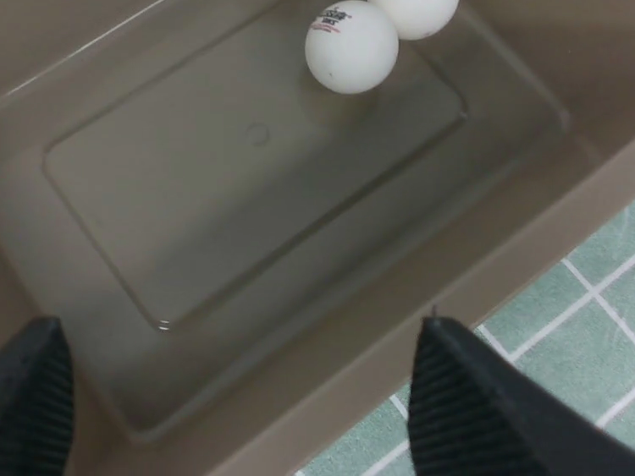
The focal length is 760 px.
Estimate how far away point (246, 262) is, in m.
0.320
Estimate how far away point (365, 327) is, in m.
0.249
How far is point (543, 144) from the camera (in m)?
0.342
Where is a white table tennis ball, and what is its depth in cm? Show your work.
Position in the image: (353, 46)
Edge pixels: (309, 68), (393, 26)
Apparent size = √((393 - 309)² + (68 - 26)²) = 94 px
Actual size ≈ 3.9 cm
Depth = focal length · actual size / apparent size = 760 · 3.9 / 94 = 31.5 cm
